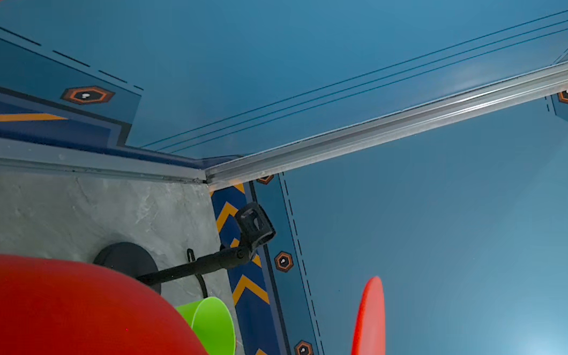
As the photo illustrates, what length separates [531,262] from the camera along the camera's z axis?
66.3cm

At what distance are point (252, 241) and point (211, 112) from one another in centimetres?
18.5

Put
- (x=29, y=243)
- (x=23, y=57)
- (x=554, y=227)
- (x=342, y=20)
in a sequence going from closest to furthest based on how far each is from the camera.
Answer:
(x=23, y=57)
(x=342, y=20)
(x=29, y=243)
(x=554, y=227)

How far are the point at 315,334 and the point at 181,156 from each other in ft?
1.50

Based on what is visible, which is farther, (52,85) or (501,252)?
(501,252)

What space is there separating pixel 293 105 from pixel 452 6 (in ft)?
0.89

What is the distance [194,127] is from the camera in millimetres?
582

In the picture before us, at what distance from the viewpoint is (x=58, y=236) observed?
0.47 m

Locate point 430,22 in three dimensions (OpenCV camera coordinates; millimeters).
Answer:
(169, -166, 402)

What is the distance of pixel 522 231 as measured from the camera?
674mm

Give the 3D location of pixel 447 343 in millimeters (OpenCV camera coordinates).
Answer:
(351, 335, 707)

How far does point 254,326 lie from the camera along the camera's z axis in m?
0.85

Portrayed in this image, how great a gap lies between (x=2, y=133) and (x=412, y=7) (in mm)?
465

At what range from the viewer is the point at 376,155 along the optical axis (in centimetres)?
78.5

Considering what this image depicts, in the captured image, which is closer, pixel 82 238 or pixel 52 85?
pixel 52 85

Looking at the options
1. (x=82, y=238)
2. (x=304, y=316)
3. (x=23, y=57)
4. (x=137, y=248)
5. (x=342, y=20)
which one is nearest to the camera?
(x=23, y=57)

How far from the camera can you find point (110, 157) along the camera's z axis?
59.0 cm

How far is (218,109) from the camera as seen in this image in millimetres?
531

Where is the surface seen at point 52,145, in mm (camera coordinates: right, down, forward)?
(-288, -35, 528)

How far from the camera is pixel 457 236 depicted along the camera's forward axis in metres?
0.72

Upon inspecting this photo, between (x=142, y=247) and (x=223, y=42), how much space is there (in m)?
0.35

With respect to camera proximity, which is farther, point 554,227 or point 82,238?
point 554,227

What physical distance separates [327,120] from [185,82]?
1.060ft
